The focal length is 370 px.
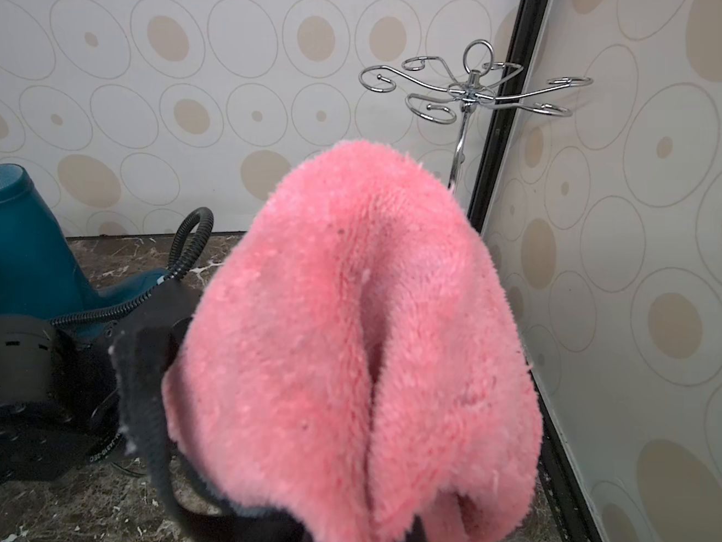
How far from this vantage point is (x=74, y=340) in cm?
23.7

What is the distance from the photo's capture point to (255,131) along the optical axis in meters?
0.670

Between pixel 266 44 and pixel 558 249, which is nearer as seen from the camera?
pixel 558 249

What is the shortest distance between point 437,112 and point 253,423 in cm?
67.7

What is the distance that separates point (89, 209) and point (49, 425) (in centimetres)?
70.5

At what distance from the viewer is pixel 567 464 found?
19.36 inches

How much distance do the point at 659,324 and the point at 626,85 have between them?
0.240m

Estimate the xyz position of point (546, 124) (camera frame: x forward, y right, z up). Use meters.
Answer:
(0.551, 0.277, 0.202)

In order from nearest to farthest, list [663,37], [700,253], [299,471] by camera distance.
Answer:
[299,471]
[700,253]
[663,37]

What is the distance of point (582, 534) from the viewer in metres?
0.424

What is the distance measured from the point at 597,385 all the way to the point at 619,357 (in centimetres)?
5.8

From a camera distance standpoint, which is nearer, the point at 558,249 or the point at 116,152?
the point at 558,249

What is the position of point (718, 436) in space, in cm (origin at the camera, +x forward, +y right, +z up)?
(30.9, 30.6, -13.2)

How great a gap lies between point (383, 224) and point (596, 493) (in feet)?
1.791

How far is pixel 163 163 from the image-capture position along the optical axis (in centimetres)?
69.8

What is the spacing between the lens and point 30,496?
0.428 meters

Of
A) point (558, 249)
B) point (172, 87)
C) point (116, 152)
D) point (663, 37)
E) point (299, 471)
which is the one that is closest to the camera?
point (299, 471)

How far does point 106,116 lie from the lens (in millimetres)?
637

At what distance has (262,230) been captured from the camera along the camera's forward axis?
90mm

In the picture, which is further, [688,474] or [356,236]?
[688,474]

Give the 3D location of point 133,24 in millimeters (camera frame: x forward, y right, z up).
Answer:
(552, -337, 337)

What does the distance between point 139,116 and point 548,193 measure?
682 millimetres

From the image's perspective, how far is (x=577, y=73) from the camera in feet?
1.569
